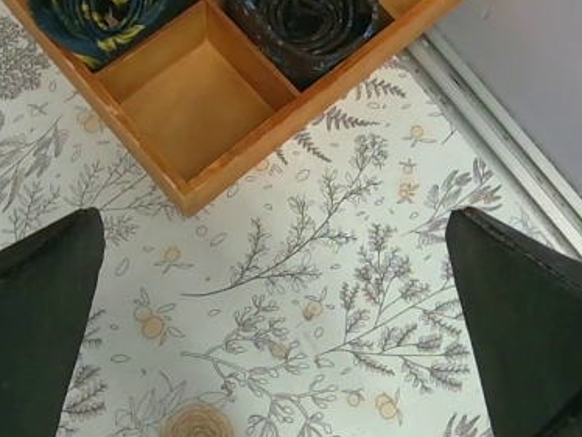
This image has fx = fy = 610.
(1) I need to know whether the wooden divided box @ column 195, row 101 is less than 10cm from the hand's fingertips.
Solution: no
